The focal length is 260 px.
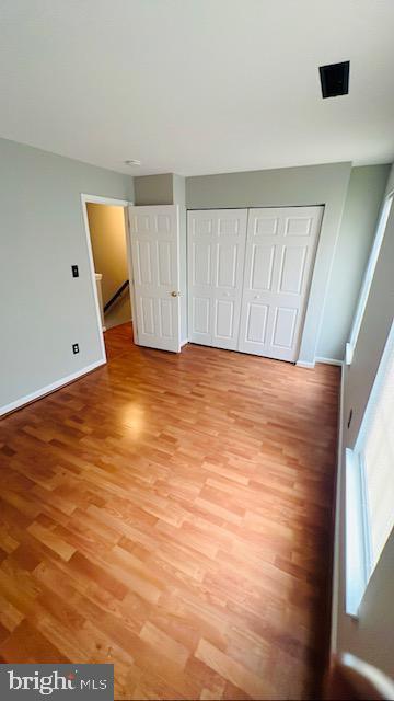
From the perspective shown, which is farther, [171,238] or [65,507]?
[171,238]

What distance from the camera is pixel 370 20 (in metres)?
0.93

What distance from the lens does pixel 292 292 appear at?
10.8 feet

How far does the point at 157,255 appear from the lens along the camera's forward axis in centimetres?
349

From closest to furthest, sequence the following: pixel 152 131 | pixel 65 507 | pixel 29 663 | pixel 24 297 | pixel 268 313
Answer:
pixel 29 663 < pixel 65 507 < pixel 152 131 < pixel 24 297 < pixel 268 313

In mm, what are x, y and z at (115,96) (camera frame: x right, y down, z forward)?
(-461, -1432, 1455)

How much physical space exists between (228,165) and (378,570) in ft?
11.2

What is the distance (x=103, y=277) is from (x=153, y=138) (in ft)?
11.0

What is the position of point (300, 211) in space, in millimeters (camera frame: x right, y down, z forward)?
(1198, -1604, 2982)

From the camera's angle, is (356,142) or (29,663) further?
(356,142)

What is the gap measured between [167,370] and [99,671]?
2.54m

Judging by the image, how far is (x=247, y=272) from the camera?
11.4 ft

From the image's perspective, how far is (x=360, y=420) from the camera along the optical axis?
152cm

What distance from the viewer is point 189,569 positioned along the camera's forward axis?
1.31 metres

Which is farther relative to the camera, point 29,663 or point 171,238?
point 171,238

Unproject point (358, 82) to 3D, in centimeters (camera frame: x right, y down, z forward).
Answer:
(80, -133, 128)

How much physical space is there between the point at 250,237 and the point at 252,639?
350 cm

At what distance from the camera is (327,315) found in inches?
133

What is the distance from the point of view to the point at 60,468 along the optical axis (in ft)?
6.15

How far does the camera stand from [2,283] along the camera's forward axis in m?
2.26

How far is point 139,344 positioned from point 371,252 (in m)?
3.31

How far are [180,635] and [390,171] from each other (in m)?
3.99

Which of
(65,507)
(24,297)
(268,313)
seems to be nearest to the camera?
(65,507)
